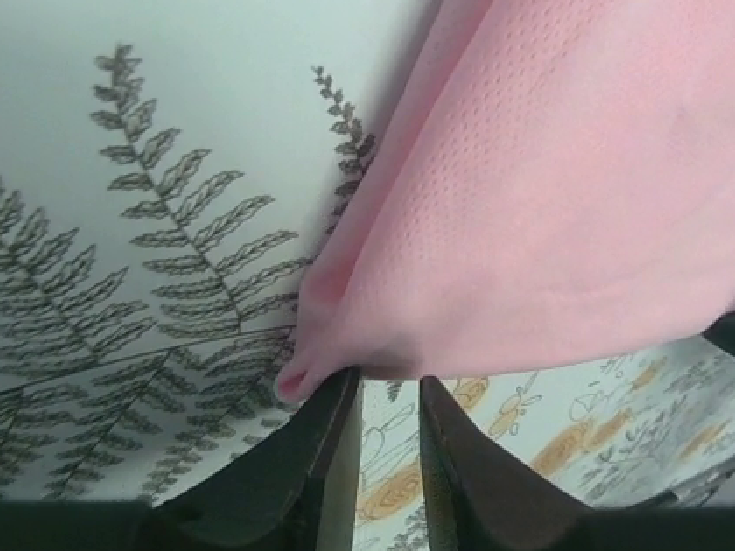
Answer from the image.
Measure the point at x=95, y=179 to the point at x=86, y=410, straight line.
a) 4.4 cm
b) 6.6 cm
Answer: a
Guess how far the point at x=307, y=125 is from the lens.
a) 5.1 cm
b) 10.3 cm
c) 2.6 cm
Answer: b
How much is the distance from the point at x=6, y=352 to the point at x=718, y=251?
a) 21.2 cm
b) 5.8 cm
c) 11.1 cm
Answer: a
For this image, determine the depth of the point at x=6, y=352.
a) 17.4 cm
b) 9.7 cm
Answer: b
